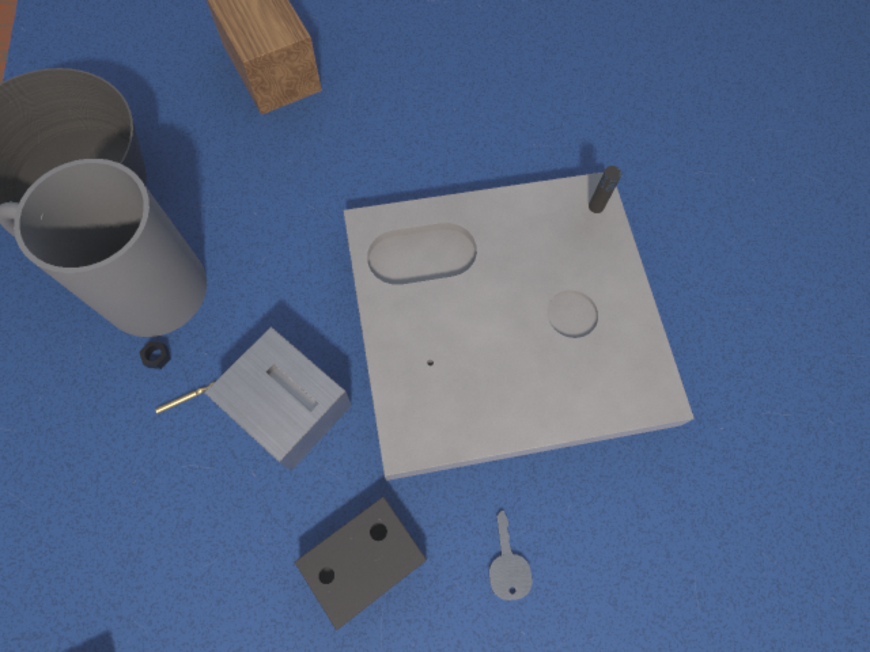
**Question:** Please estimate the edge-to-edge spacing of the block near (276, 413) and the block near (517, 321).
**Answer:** About 15 millimetres.

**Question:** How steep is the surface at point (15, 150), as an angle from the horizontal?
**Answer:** About 76°.

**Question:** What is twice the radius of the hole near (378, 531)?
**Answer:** About 10 millimetres.

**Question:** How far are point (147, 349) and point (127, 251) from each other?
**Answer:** About 99 millimetres.

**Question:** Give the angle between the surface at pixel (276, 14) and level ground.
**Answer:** About 0°.

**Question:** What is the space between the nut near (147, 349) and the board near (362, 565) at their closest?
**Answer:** About 158 millimetres.

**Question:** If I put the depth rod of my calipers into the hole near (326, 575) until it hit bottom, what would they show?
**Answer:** About 10 millimetres.

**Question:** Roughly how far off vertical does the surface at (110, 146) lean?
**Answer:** About 90°.

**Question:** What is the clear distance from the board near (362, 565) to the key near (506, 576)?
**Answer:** About 38 millimetres.

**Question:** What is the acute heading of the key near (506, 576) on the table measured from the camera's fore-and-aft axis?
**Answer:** About 9°.

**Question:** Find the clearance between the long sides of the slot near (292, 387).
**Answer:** About 7 millimetres.

